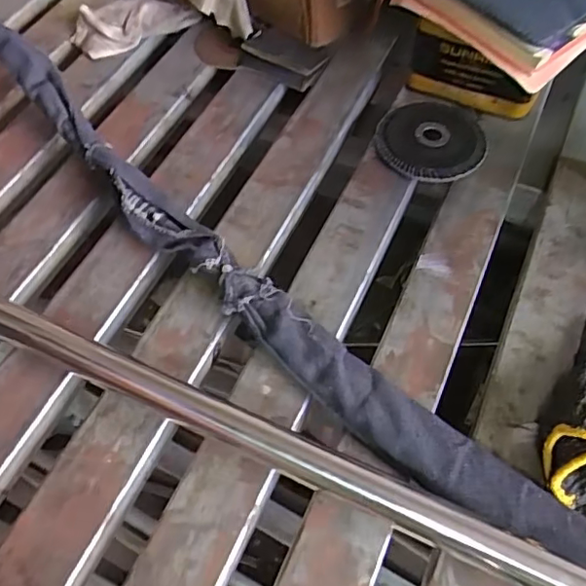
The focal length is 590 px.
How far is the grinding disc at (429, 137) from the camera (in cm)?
48.0
